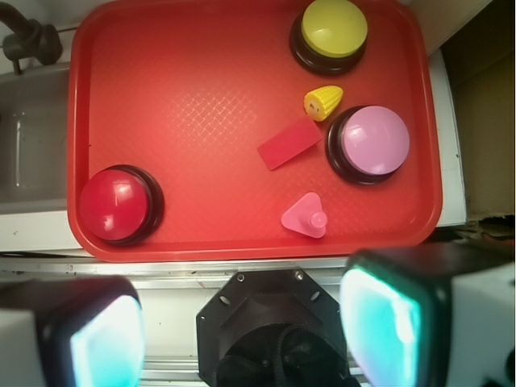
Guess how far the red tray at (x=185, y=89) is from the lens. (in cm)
30.6
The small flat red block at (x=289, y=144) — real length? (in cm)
6.7
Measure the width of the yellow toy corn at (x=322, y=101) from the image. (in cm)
4.2
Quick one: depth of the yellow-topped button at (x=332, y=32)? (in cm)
27.8
